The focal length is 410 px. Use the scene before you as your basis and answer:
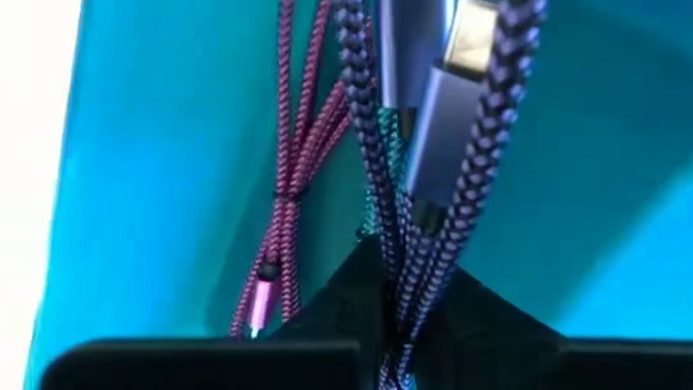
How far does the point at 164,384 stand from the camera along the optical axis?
0.036 m

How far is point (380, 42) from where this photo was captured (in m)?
0.076

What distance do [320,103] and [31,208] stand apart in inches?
6.17

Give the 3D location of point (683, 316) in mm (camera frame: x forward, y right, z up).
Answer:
(112, 93, -34)

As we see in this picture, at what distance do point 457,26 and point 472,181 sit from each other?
2.5 centimetres

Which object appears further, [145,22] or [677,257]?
[145,22]

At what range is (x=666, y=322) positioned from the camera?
0.373ft

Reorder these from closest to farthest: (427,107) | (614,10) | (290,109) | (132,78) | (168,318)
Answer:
(427,107) < (614,10) < (290,109) < (132,78) < (168,318)

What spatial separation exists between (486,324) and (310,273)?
7.9 centimetres

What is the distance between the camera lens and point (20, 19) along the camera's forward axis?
156 mm

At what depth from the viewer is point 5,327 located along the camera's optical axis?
22.5 centimetres

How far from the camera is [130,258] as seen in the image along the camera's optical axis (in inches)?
6.43

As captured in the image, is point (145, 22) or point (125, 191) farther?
point (125, 191)

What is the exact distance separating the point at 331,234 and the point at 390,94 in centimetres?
6.0

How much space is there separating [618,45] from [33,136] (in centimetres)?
21.1

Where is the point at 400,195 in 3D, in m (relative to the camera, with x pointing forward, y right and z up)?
(0.082, 0.011, 0.000)

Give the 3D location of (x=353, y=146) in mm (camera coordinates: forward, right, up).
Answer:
(116, 2, 14)

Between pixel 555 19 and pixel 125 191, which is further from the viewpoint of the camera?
pixel 125 191

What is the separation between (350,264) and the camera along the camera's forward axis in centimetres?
8.6

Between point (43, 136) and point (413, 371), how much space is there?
173 mm

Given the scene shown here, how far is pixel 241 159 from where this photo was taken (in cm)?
13.2

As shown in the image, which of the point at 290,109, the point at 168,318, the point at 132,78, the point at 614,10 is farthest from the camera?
the point at 168,318

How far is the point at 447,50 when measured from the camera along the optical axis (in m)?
0.068
